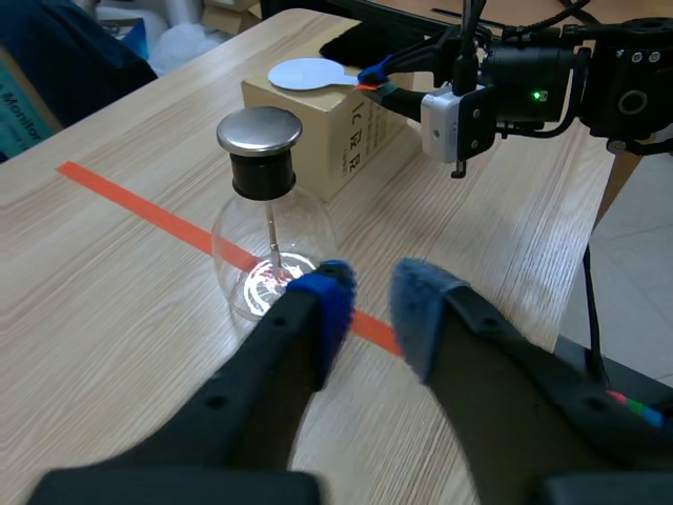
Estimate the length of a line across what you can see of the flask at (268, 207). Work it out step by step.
True size: about 7.2 cm
Opposite edges: (213, 225), (311, 195)
Size in pixels = sqrt((311 - 213)^2 + (225 - 195)^2) = 102 px
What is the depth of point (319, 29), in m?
0.676
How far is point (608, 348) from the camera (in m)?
1.051
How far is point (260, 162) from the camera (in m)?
0.240
